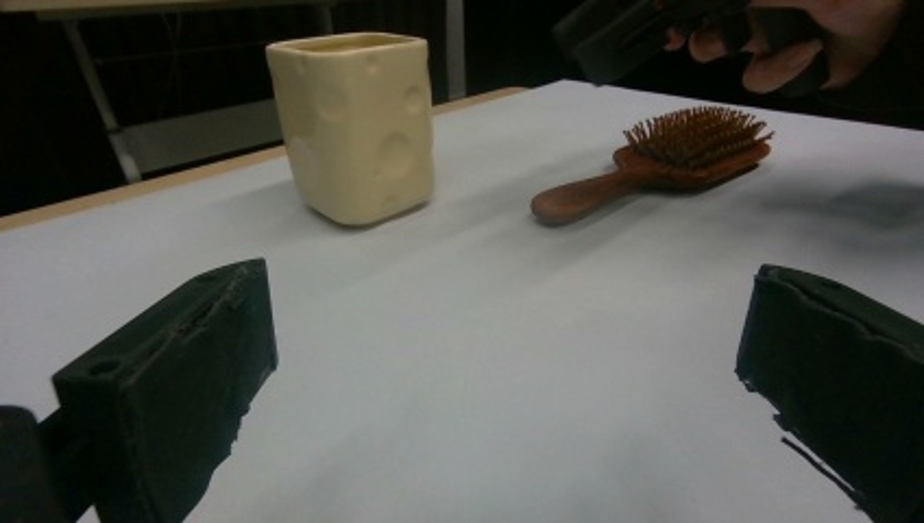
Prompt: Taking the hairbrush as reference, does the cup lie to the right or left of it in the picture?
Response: Left

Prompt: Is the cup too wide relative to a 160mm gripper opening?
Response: No

